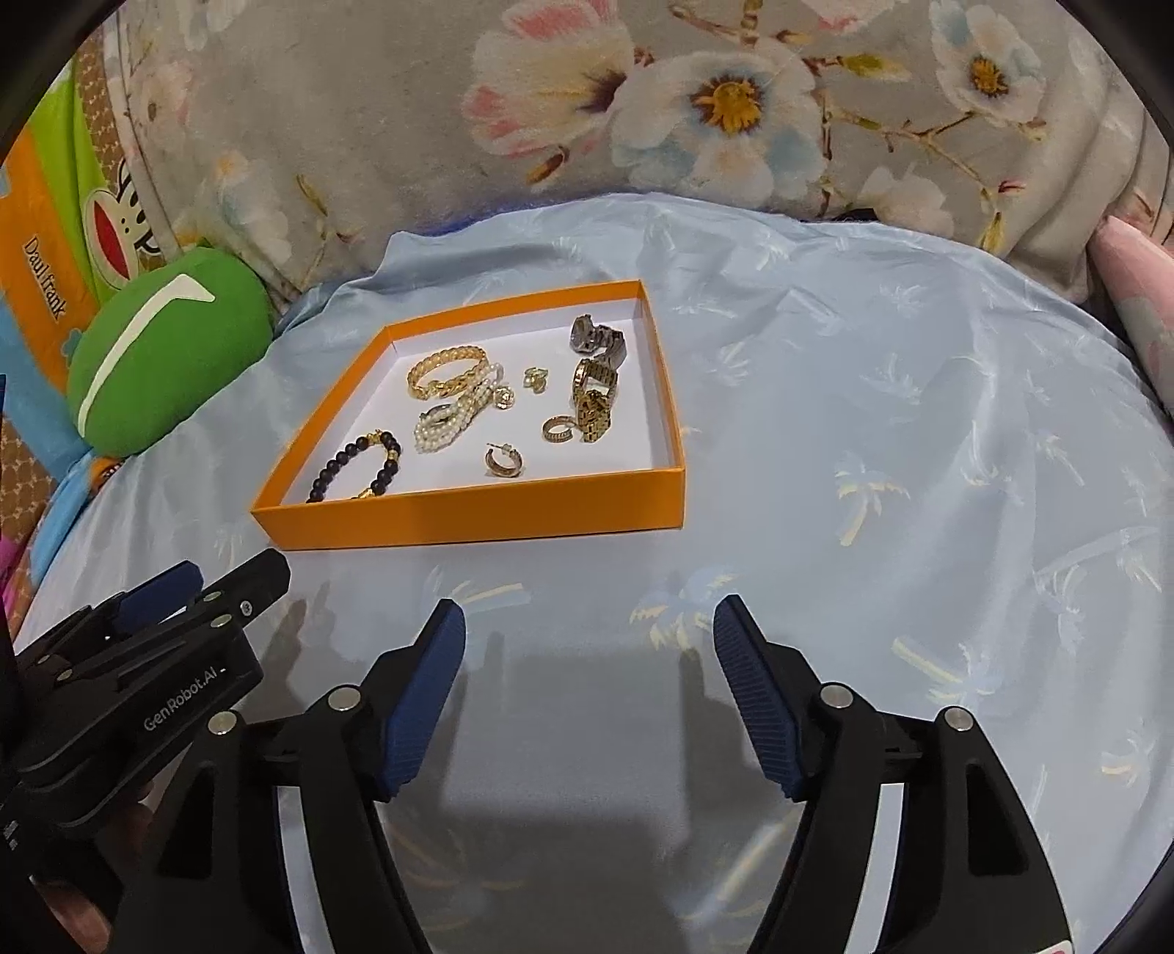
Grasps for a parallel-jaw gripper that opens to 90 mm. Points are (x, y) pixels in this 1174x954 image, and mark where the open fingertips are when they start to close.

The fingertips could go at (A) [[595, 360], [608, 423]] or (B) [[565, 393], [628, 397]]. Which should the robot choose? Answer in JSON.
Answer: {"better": "B", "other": "slips"}

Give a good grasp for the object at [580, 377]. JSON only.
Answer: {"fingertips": [[557, 399], [634, 396]]}

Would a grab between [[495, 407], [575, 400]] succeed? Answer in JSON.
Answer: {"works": false, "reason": "misses"}

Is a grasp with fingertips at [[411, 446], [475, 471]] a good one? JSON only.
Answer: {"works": false, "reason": "slips"}

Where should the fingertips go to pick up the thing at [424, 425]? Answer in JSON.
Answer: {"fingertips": [[444, 399], [495, 428]]}

